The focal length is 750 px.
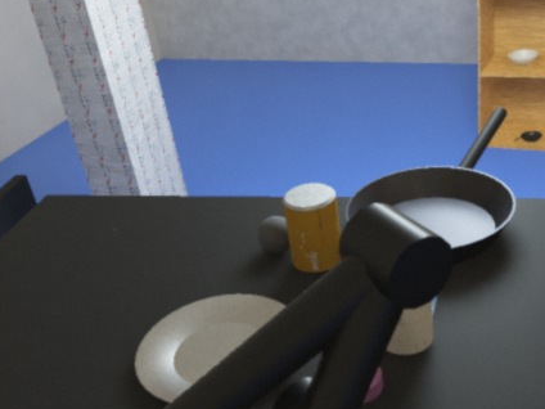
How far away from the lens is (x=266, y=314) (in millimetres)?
982

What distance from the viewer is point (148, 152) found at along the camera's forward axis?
93.47 inches

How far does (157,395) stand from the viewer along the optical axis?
86.8cm

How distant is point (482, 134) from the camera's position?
1.23 m

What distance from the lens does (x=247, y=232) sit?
119.9 cm

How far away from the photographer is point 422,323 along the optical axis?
0.86 m

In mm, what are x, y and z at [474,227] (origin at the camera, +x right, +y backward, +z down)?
(295, -1101, 33)

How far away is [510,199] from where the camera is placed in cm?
107.8

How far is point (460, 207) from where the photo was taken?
1.15 meters

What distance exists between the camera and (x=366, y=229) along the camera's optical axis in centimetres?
63.1

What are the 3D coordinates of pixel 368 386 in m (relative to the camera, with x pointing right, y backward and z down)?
(0.085, -0.652, 0.160)

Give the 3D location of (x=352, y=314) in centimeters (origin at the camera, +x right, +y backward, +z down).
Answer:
(6.9, -63.3, 9.4)
